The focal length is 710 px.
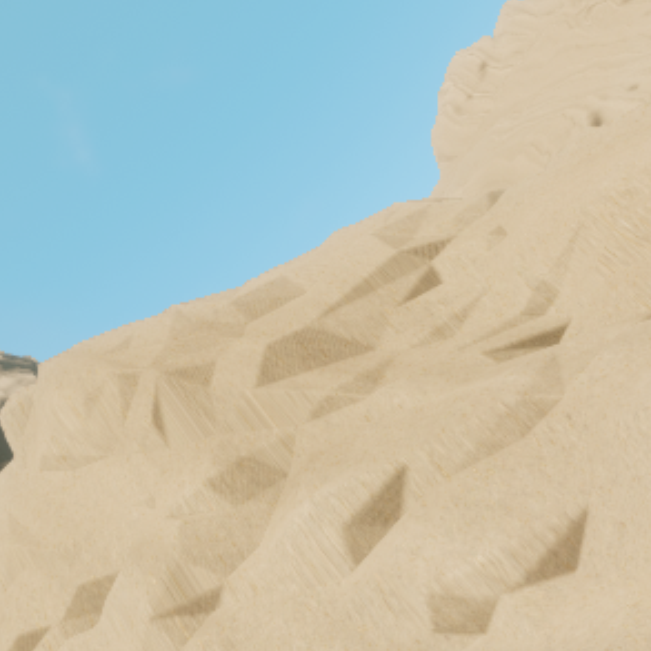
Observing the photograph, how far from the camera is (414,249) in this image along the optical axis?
11.7 feet

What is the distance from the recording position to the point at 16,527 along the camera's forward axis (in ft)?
12.7

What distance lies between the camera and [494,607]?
2031 millimetres

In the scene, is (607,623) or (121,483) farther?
(121,483)

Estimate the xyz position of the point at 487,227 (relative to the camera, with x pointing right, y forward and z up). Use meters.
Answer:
(0.83, 3.60, 0.50)

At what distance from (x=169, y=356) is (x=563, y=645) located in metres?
2.41

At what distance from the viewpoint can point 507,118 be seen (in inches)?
1628

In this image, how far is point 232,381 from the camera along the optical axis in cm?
334

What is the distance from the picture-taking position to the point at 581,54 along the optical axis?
1741 inches

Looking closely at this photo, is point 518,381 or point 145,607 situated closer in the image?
point 518,381

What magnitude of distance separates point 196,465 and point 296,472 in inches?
19.7

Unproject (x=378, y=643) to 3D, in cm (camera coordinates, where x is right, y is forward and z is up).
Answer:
(16, 217, -96)

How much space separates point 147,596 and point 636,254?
2.33 meters

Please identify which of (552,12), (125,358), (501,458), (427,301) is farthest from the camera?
(552,12)

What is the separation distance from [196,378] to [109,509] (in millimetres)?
776

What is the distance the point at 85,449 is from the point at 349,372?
163 cm

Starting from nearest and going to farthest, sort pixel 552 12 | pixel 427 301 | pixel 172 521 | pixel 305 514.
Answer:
pixel 305 514
pixel 172 521
pixel 427 301
pixel 552 12

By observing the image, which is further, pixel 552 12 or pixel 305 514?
pixel 552 12

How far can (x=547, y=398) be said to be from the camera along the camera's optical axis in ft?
7.50

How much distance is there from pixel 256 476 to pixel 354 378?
0.59m

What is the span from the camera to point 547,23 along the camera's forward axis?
50.0m

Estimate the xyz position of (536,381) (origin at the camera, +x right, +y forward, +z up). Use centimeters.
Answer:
(71, 239, -19)

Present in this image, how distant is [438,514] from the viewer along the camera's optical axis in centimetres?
226
